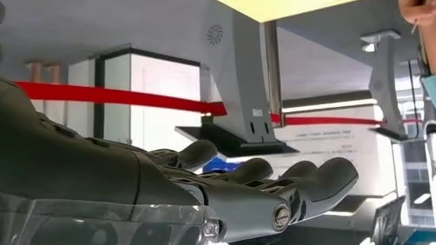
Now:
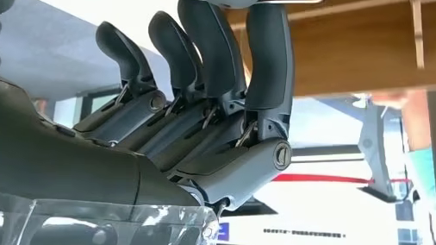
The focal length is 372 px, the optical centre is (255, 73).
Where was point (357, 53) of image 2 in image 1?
out of view
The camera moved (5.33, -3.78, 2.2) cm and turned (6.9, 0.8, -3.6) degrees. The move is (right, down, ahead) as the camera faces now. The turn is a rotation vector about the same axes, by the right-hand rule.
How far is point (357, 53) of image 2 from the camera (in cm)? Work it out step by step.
Same point in image 1: out of view, so can't triangulate
Depth by eye ~ 23.4 cm
